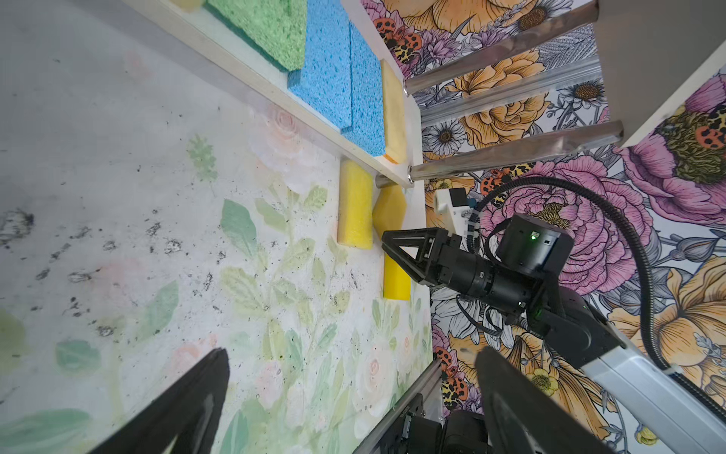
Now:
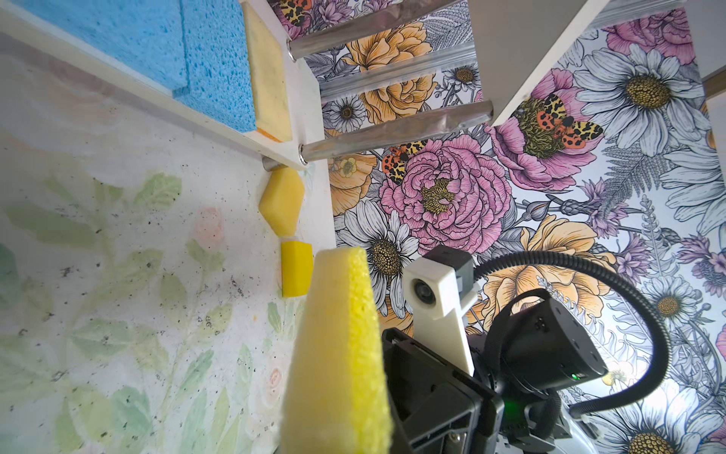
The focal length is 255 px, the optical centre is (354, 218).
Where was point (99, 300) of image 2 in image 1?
[284, 266]
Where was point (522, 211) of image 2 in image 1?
[670, 248]
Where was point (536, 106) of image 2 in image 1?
[694, 121]
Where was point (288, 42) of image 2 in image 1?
[404, 81]
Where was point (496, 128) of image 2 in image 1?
[630, 148]
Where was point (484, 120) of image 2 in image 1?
[612, 141]
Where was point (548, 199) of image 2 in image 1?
[714, 235]
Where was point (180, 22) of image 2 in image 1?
[350, 83]
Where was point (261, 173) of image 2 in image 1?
[374, 189]
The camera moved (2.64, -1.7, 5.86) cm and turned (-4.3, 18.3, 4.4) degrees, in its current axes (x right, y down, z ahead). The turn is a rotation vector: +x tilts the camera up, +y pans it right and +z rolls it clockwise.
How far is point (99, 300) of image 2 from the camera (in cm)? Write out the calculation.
In image 1: (284, 266)
Lens distortion: small
With the camera's turn undone = (284, 266) rotated by (4.3, -18.3, -4.4) degrees = (190, 261)
Parallax in x = 190 - 99 = 91 px
Pixels from centre = 190 - 354 = -164 px
Depth = (focal length * move right - pixels from centre * move ahead) / parallax = (255 * 2.64 - (-164) * 5.86) / 91 = (673.2 - (-961.04)) / 91 = 1634.24 / 91 = 18.0 cm
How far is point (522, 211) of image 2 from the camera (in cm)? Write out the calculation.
In image 1: (670, 248)
Lens distortion: small
With the camera's turn undone = (670, 248) rotated by (4.3, -18.3, -4.4) degrees = (518, 208)
Parallax in x = 518 - 522 = -4 px, too small to triangulate
Estimated depth ~ 68.9 cm
